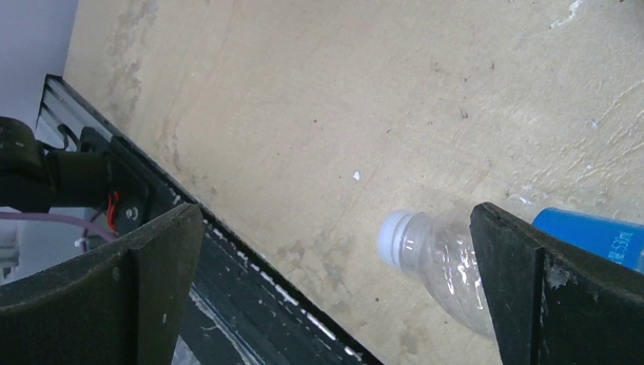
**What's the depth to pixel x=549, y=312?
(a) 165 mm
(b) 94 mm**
b

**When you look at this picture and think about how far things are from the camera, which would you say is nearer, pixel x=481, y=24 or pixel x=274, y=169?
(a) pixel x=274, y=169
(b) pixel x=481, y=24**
b

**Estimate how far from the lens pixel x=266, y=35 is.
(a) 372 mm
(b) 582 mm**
a

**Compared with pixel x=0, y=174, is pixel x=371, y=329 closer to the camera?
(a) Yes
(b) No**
a

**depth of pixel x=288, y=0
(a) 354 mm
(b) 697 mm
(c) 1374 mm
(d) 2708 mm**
a

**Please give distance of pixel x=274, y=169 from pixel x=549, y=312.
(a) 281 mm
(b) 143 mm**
a

